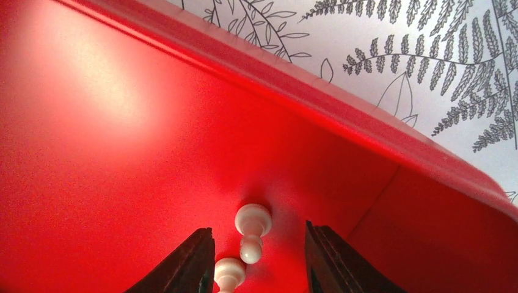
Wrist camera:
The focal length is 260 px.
Operator: Euclidean distance, fingertips → the white pawn seen at column 252, row 223, in inches?
Robot: about 0.5 inches
